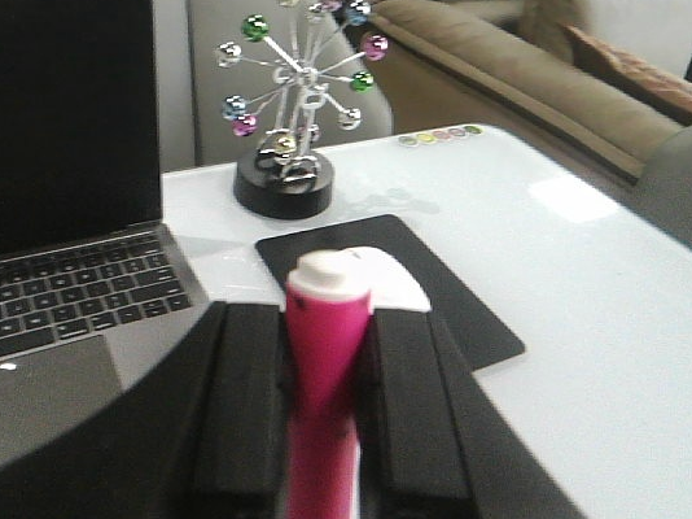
* **distance from camera to the spot at column 599, row 208 (cm):** 75
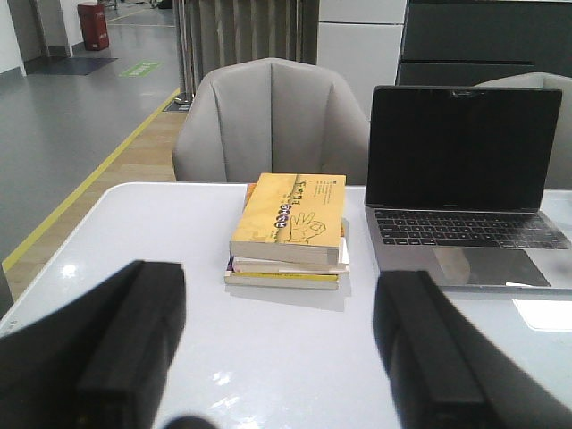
* **distance from camera to the spot at column 115, row 377 (cm):** 8
